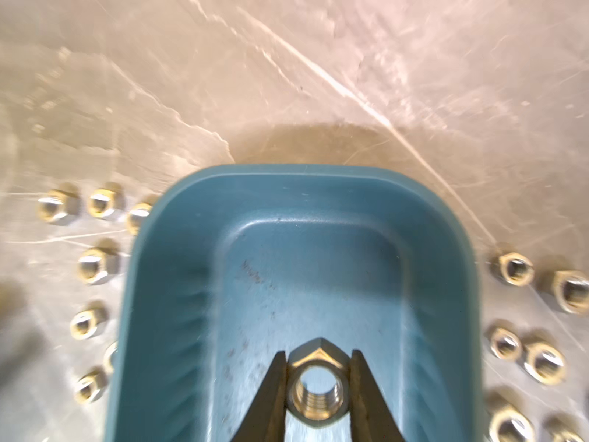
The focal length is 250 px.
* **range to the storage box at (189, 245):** 6.4 inches
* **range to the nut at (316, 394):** 3.7 inches
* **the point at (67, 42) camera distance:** 9.7 inches
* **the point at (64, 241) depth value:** 8.6 inches
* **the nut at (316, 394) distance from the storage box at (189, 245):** 4.4 inches
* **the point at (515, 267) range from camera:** 6.0 inches
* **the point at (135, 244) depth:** 5.2 inches
